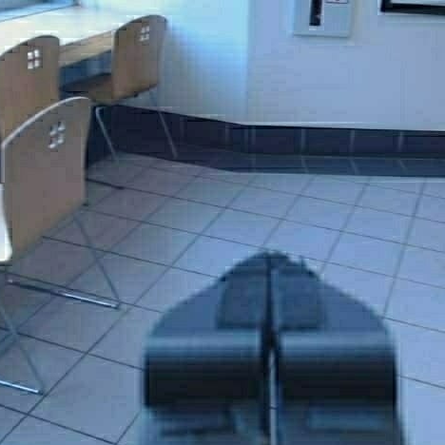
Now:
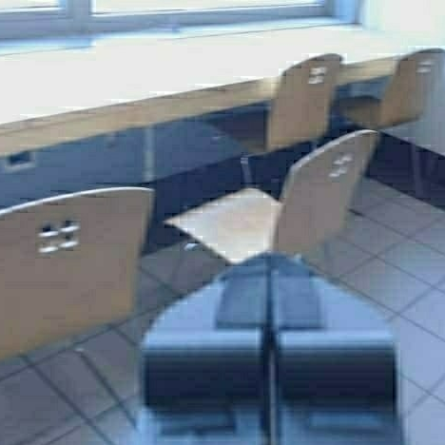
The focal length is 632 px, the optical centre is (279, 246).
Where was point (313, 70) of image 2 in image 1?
[28, 55]
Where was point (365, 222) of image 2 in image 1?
[129, 193]
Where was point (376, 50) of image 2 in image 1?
[93, 27]
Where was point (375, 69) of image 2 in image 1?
[99, 45]
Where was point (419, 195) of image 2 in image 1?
[175, 157]
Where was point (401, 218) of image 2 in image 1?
[162, 181]
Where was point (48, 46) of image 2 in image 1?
out of view
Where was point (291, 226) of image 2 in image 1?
[25, 204]
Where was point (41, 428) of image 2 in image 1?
out of view
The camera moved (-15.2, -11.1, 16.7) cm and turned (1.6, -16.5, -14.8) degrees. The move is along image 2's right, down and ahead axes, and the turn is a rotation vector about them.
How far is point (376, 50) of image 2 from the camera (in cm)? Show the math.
In image 1: (93, 27)
Lens distortion: small
Without the rotation = (93, 27) rotated by (-1.6, 16.5, 14.8) degrees = (336, 37)
Disparity in x = 336 - 376 = -40 px
Pixels from centre = 336 - 279 = 57 px
Depth = (focal length · move right - pixels from centre · move ahead) / disparity = (632 · (-15.2) - 57 · 16.7) / (-40) = (-9606.4 - 951.9) / (-40) = -10558.3 / (-40) = 264.0 cm
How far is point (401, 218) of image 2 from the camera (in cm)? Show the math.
In image 1: (162, 181)
Lens distortion: small
Without the rotation = (162, 181) rotated by (-1.6, 16.5, 14.8) degrees = (362, 195)
Disparity in x = 362 - 401 = -39 px
Pixels from centre = 362 - 279 = 83 px
Depth = (focal length · move right - pixels from centre · move ahead) / disparity = (632 · (-15.2) - 83 · 16.7) / (-39) = (-9606.4 - 1386.1) / (-39) = -10992.5 / (-39) = 281.9 cm
